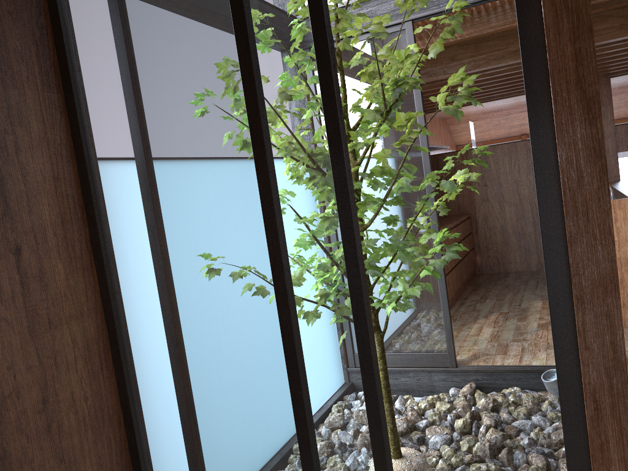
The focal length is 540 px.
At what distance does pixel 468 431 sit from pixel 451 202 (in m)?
4.13

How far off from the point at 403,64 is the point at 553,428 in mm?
2025

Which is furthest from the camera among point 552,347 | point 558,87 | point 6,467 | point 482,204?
point 482,204

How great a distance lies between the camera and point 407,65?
2.93 metres

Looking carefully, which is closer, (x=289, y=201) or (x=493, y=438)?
(x=289, y=201)

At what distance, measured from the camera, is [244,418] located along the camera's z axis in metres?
1.81

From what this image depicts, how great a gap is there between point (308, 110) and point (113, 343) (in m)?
1.11

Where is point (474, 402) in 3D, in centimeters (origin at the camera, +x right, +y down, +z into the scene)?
(96, 103, 344)

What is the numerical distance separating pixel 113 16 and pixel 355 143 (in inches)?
50.2

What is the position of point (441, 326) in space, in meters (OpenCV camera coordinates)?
(0.79, 0.59, 3.63)

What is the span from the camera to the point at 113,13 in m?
1.79

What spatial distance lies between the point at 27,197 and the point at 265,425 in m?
1.06

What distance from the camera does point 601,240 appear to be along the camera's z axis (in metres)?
1.27

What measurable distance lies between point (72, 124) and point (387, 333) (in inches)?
99.9

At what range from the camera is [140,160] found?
1836 millimetres

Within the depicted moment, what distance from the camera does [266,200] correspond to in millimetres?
1640

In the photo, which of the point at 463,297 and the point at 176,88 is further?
the point at 463,297

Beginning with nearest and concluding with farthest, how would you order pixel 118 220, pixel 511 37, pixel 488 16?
pixel 118 220 < pixel 488 16 < pixel 511 37

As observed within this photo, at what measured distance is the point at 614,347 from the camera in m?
1.29

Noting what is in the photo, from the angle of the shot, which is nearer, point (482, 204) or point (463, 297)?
point (463, 297)

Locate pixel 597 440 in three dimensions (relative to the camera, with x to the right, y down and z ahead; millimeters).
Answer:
(675, 497, 1337)

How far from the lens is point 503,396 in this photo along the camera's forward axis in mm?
3251

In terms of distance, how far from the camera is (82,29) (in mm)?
1859
